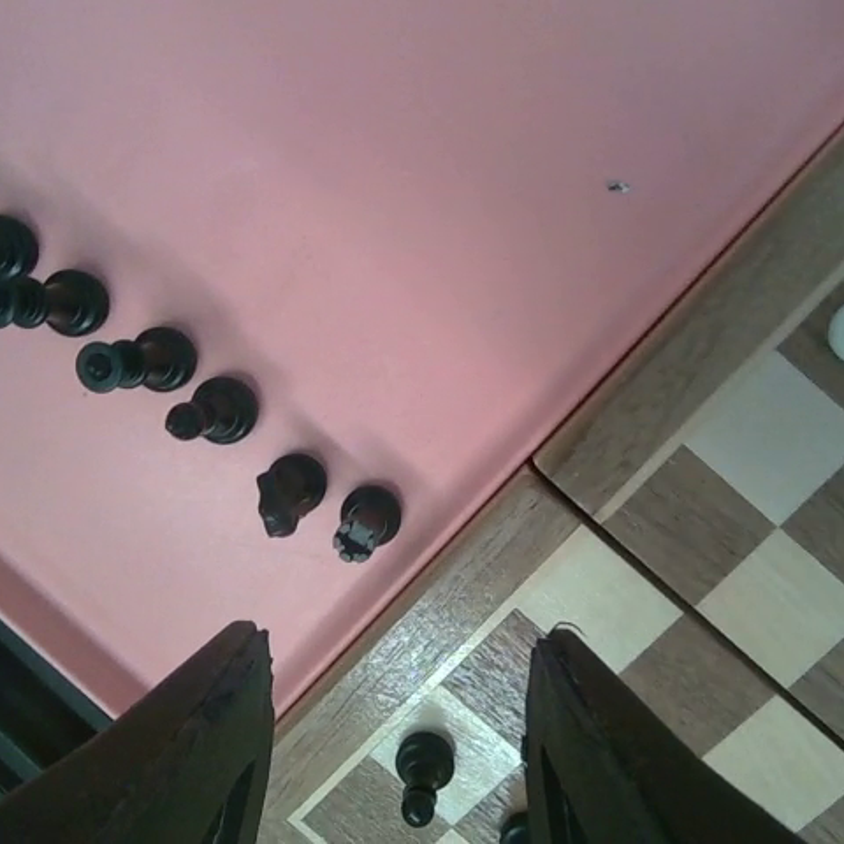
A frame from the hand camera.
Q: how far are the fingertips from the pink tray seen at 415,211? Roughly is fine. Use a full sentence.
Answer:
The distance from the fingertips to the pink tray seen at 415,211 is 13 cm.
